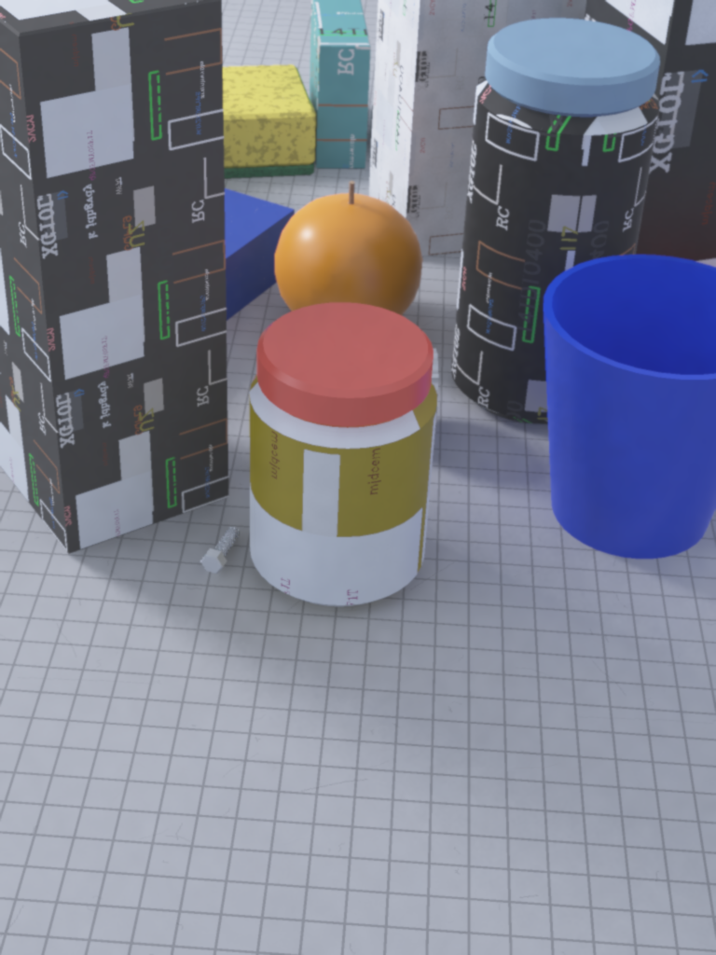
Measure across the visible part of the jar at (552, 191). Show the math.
Real span ≈ 16.2 cm
Endpoints: (514, 420), (581, 20)
Span in pixels = √((581 - 514)² + (420 - 20)²) = 406 px
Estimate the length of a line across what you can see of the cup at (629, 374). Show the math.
Real span ≈ 11.5 cm
Endpoints: (629, 255), (629, 558)
Span in pixels = 558 - 255 = 303 px
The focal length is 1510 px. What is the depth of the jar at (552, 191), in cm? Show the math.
Distance from the camera = focal length × real span / span in pixels = 1510 × 16.2 / 406 = 60.3 cm
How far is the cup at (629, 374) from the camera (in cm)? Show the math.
Distance from the camera = focal length × real span / span in pixels = 1510 × 11.5 / 303 = 57.3 cm
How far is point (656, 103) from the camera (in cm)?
58.1
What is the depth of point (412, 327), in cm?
51.9
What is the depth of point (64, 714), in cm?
49.6
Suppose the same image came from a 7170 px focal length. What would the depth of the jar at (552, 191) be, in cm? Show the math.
Distance from the camera = focal length × real span / span in pixels = 7170 × 16.2 / 406 = 286.1 cm
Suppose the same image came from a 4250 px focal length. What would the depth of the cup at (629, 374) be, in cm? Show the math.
Distance from the camera = focal length × real span / span in pixels = 4250 × 11.5 / 303 = 161.3 cm
